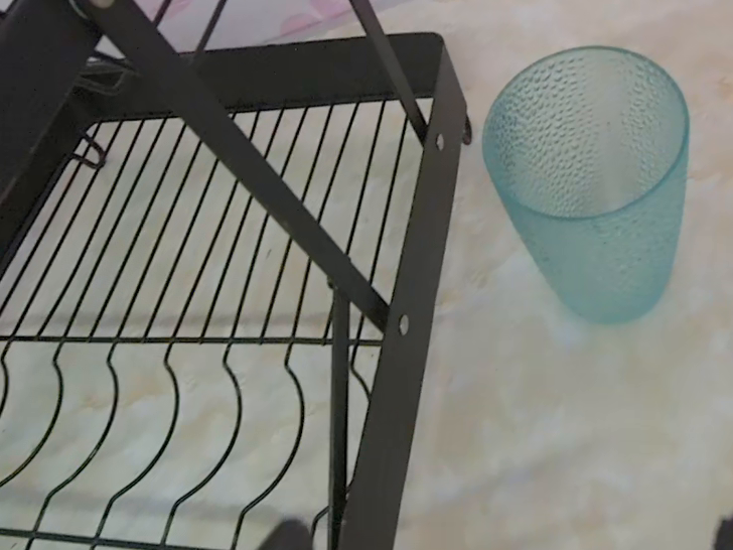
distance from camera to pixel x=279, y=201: 8.8 in
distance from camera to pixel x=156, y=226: 18.0 in
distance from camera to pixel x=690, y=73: 14.3 in
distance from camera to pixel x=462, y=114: 15.0 in
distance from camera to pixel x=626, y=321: 12.3 in
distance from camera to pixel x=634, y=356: 12.2 in
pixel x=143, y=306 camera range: 16.7 in
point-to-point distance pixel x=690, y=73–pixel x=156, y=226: 13.4 in
